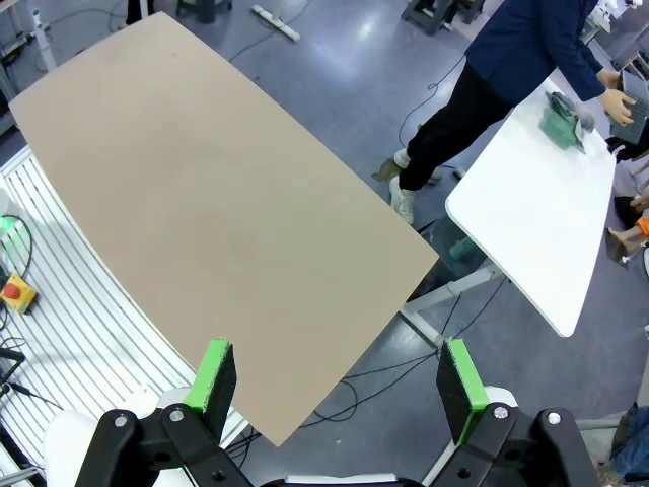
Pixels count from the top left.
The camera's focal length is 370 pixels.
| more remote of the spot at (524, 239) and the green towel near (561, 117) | The green towel near (561, 117) |
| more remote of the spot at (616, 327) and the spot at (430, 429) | The spot at (616, 327) |
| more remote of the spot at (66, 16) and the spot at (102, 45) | The spot at (66, 16) |
